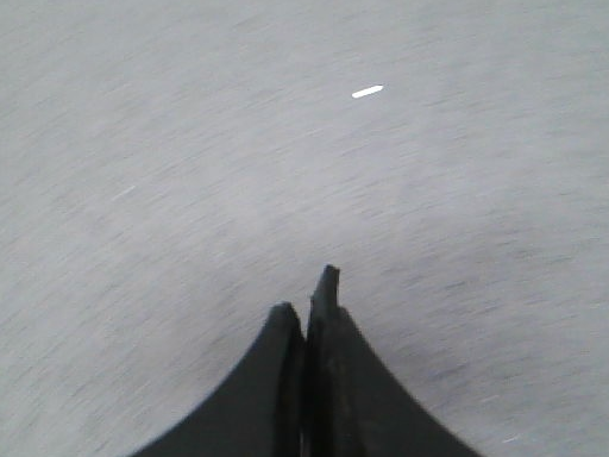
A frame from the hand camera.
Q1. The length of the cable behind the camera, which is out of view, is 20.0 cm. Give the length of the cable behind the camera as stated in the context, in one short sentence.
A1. The cable is 20.0 cm long.

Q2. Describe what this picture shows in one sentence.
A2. A dark, blurry gripper points up from the bottom edge over a plain grey surface with faint pale patches and a bright white mark.

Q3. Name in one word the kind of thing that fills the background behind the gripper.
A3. Surface

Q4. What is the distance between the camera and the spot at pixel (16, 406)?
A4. 14.3in.

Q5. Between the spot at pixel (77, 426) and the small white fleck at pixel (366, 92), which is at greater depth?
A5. The small white fleck at pixel (366, 92).

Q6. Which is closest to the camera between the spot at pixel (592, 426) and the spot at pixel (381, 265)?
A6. The spot at pixel (592, 426).

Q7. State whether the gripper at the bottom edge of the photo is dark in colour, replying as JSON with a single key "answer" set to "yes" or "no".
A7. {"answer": "yes"}

